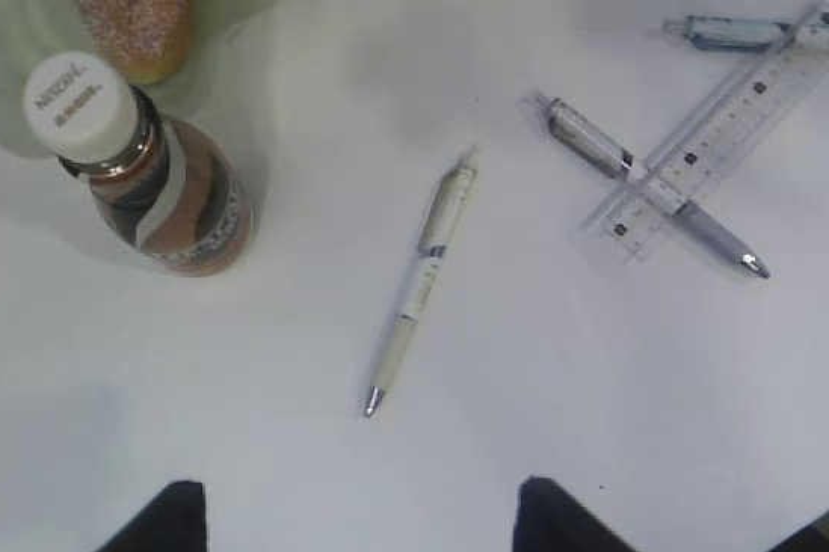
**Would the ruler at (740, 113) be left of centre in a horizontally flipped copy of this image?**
Yes.

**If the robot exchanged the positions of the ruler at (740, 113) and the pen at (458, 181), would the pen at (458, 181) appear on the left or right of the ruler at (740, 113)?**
Right.

